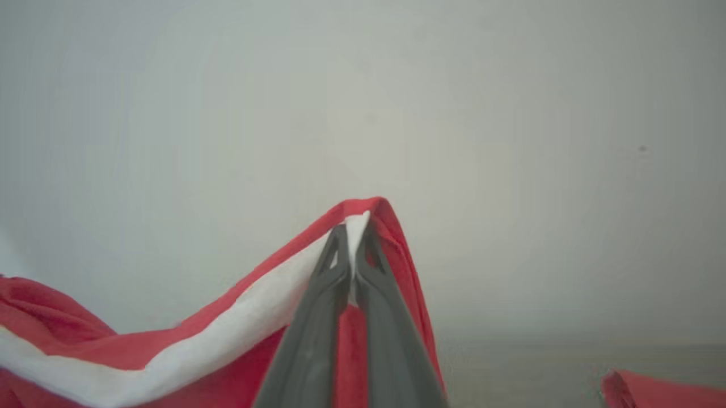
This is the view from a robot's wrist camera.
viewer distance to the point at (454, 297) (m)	0.493
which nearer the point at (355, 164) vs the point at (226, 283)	point at (355, 164)
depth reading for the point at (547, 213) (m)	0.410
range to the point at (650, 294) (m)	0.403
